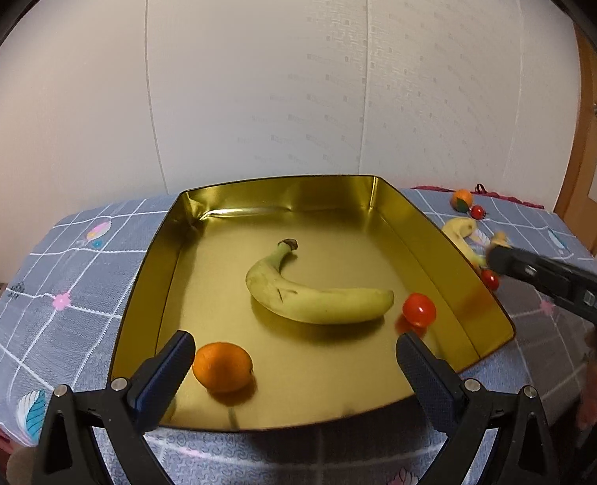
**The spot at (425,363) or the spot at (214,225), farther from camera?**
the spot at (214,225)

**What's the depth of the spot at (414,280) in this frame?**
0.232 meters

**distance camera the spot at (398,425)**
0.119 meters

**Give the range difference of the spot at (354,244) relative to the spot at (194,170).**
-0.154 meters

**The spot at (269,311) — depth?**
0.202 meters

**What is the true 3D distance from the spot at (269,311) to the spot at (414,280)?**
0.151 meters

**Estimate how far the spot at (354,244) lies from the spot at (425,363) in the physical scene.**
0.211 meters

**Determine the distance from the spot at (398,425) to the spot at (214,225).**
0.302 meters

